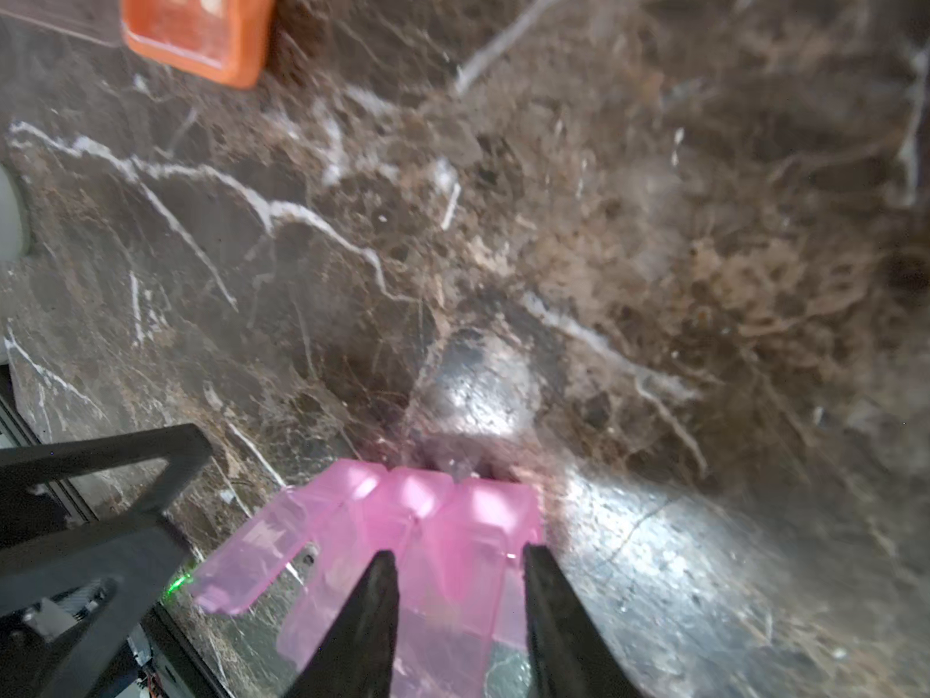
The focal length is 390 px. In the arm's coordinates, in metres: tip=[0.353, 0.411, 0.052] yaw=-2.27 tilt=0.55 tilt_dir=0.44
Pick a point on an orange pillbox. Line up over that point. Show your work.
Orange pillbox: at (208, 37)
Spot straight below the gripper: (502, 512)
Offset right in the picture ~ -0.106 m
Offset up in the picture ~ 0.132 m
Picture right, in the arm's axes = (cos(yaw), sin(yaw)) = (cos(-2.27), sin(-2.27)) = (-0.644, -0.765)
Picture up, in the arm's axes = (-sin(yaw), cos(yaw)) = (0.765, -0.644)
Move = offset right * picture right + offset up * picture up = -0.106 * (-0.644, -0.765) + 0.132 * (0.765, -0.644) = (0.169, -0.004) m
New position = tip + move = (0.353, 0.411) + (0.169, -0.004) = (0.522, 0.407) m
Length of the move = sqrt(0.169**2 + (-0.004)**2) = 0.169 m
Lined up to begin with (within 0.02 m)? 0.169 >= 0.02, so no
